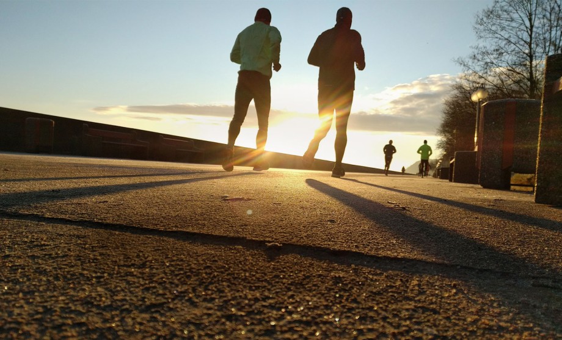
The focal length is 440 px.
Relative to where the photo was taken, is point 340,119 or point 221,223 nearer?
point 221,223

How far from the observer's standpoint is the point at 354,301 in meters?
0.98

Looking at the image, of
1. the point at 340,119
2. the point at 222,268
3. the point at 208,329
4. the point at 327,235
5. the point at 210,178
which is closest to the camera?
the point at 208,329

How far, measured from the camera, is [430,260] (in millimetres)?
1339

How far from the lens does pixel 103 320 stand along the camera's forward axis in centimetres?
83

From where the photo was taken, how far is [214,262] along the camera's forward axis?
121 centimetres

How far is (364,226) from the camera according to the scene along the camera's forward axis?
1.88m

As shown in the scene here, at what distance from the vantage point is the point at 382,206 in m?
2.62

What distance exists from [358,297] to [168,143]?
60.6 ft

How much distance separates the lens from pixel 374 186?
4.69 m

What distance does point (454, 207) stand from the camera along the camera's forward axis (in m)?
2.76

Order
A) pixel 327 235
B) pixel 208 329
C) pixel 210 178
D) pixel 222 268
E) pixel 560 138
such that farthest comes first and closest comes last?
pixel 210 178 > pixel 560 138 > pixel 327 235 > pixel 222 268 > pixel 208 329

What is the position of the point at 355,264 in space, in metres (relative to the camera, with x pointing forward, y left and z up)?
(1.27, -0.22, -0.27)

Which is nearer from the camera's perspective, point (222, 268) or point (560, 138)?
point (222, 268)

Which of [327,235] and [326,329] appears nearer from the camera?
[326,329]

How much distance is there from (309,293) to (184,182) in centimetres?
278

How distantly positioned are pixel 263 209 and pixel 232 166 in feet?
15.3

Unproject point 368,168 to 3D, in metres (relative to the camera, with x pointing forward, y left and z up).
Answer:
(34.25, -6.86, 0.10)

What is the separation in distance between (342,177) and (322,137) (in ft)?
2.54

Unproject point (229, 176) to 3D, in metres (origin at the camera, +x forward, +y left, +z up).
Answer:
(4.91, 0.58, -0.08)

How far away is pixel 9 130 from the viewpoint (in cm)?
1499

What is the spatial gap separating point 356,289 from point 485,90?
19167 millimetres

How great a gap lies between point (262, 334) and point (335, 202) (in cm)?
191
